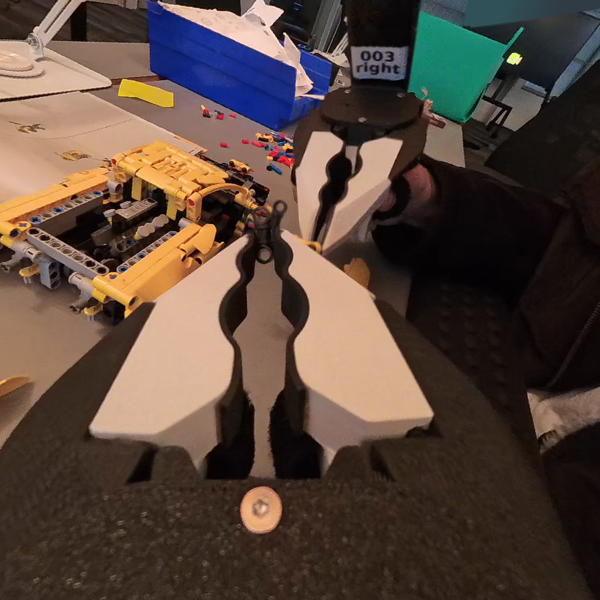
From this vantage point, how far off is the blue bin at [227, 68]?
About 520 millimeters.

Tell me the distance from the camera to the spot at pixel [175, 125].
I'd say 447 millimeters.

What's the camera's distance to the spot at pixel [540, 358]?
It's roughly 329 millimeters from the lens.

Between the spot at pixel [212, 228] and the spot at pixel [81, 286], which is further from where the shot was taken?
the spot at pixel [212, 228]

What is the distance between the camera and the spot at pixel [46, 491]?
I'd say 55 millimeters.

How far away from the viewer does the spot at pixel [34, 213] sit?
192 millimeters or so.

